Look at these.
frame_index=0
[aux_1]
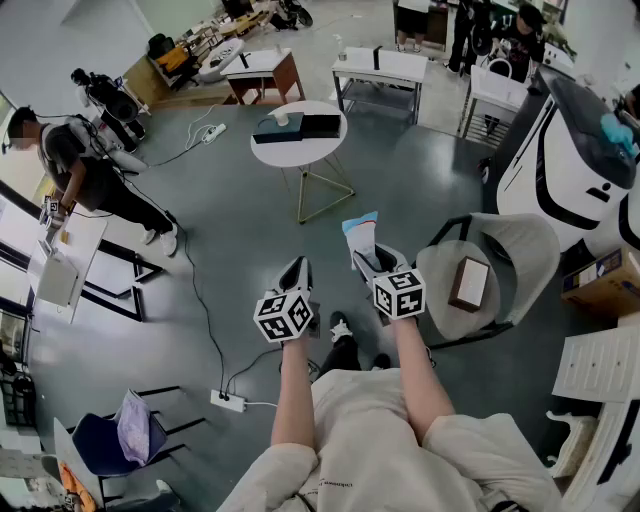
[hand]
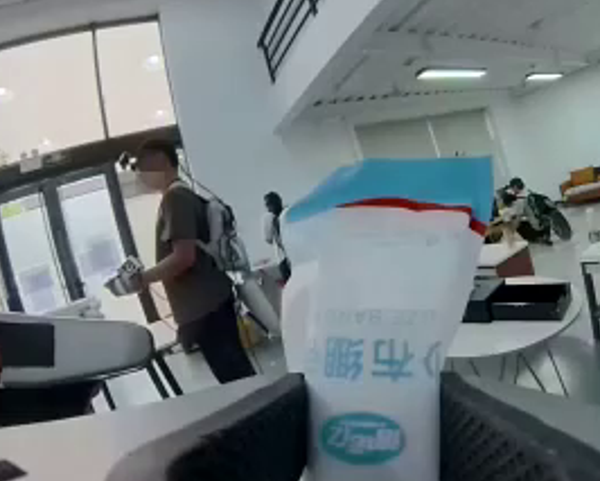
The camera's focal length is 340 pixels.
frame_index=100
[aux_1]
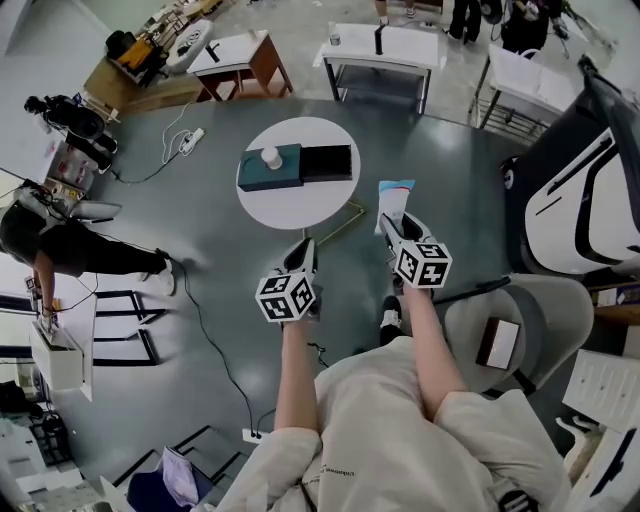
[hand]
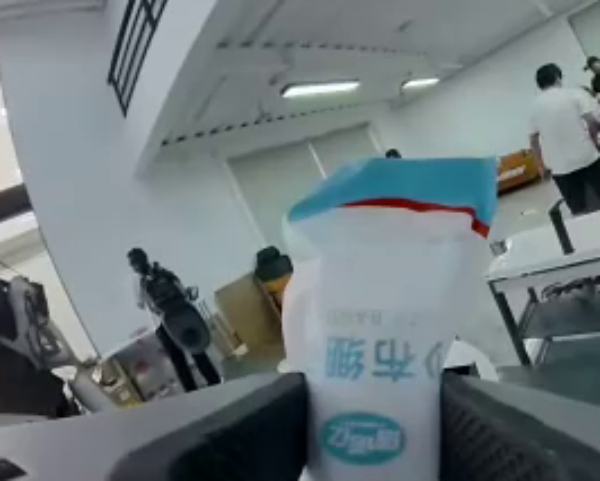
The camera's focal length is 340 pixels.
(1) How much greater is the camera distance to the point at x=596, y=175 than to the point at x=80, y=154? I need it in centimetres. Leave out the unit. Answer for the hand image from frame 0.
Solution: 77
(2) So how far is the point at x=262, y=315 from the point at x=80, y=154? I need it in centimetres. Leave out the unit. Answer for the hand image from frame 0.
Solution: 399
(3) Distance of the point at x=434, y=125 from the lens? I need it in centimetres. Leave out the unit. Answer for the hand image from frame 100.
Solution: 607
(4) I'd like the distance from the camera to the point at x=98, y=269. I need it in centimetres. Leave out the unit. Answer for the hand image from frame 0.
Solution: 448
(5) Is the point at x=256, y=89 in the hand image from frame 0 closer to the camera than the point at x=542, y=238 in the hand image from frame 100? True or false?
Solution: False
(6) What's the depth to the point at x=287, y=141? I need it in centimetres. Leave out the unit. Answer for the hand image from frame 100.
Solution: 580
